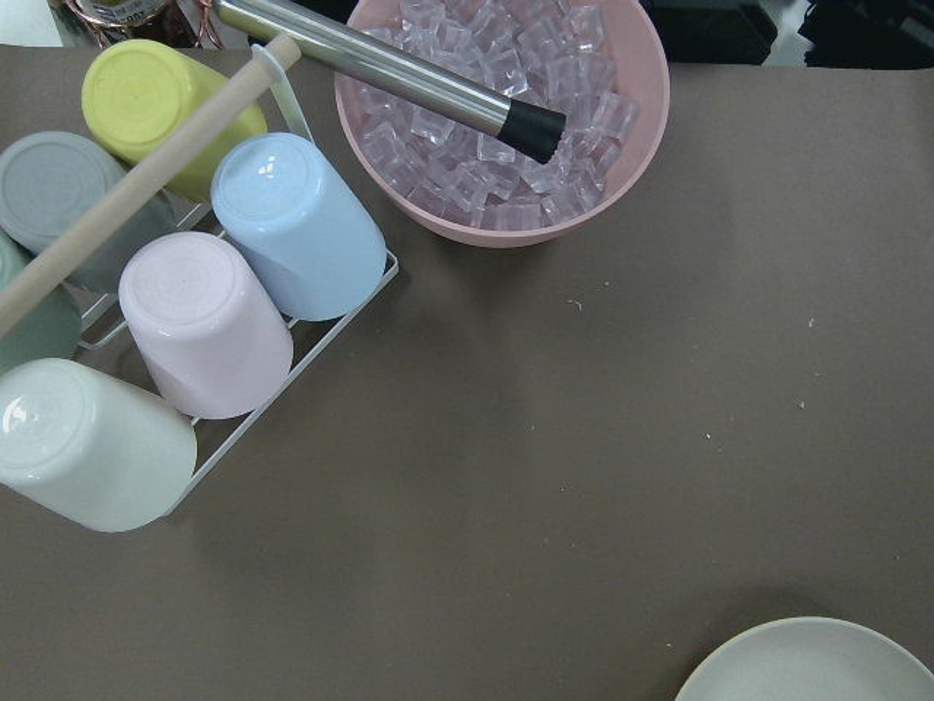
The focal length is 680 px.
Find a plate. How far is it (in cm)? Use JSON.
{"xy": [793, 657], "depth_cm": 42.7}
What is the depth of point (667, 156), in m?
0.501
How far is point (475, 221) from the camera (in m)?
0.434
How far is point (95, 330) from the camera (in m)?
0.456
